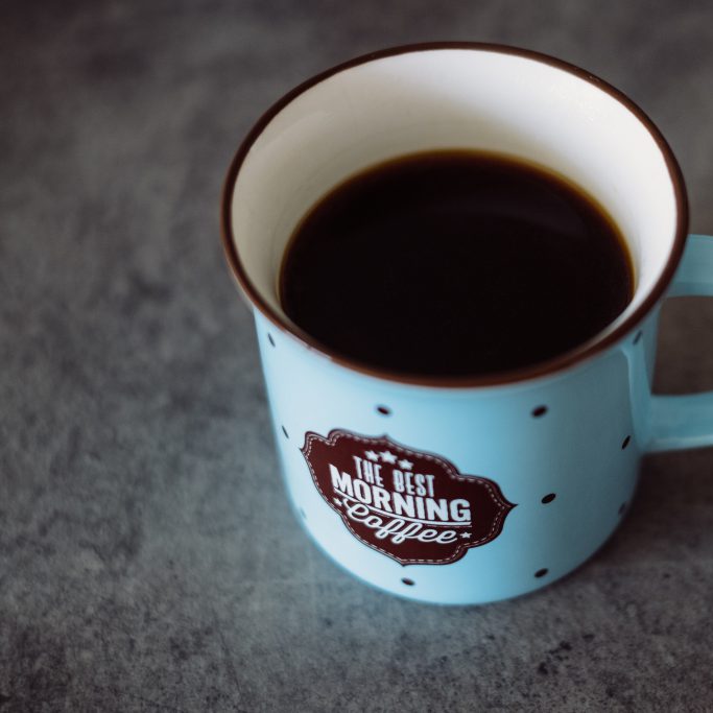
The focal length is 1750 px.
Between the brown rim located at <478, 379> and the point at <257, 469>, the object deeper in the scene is the point at <257, 469>.
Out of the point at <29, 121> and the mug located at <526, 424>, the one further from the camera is the point at <29, 121>.
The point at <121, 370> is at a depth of 41.9 cm.
